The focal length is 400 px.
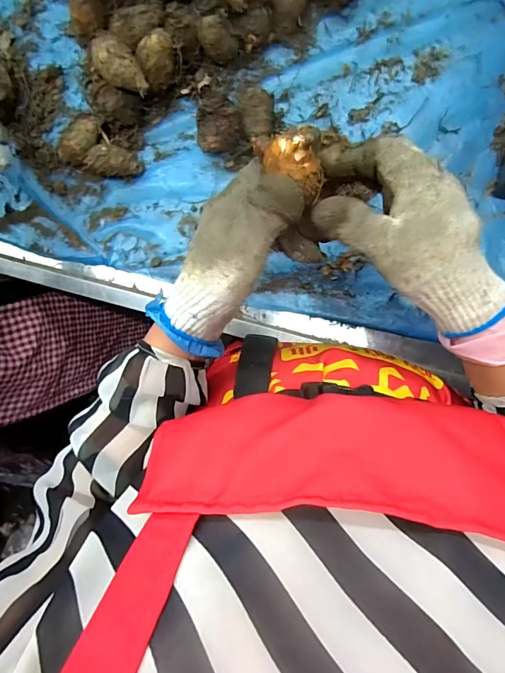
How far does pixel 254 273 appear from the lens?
0.914 feet

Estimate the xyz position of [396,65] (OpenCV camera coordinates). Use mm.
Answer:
(158, -298, 441)

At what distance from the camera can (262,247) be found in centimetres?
27.1

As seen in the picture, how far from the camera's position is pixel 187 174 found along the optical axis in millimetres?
474

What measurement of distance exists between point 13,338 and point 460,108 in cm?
58.8

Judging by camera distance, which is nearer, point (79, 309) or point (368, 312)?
point (368, 312)

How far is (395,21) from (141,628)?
0.576 m

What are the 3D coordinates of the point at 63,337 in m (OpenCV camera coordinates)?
(-0.275, 0.002, 0.583)

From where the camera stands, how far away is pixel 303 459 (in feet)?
0.656

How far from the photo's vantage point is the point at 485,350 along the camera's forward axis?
0.276 m

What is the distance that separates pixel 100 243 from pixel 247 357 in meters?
0.265

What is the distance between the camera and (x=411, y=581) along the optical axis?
158 millimetres

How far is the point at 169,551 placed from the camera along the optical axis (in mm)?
176

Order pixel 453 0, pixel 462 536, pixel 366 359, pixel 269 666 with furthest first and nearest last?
pixel 453 0 > pixel 366 359 > pixel 462 536 > pixel 269 666

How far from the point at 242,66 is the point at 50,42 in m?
0.241

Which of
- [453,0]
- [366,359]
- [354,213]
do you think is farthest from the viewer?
[453,0]

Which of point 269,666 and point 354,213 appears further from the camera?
point 354,213

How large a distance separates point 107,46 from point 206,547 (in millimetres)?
471

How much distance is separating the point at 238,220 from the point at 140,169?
0.893 ft

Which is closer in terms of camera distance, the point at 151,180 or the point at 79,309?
the point at 151,180

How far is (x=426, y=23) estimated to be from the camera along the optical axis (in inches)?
16.99

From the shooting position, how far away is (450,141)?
0.441 m

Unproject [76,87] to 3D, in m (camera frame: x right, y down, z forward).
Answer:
(-0.214, -0.303, 0.488)
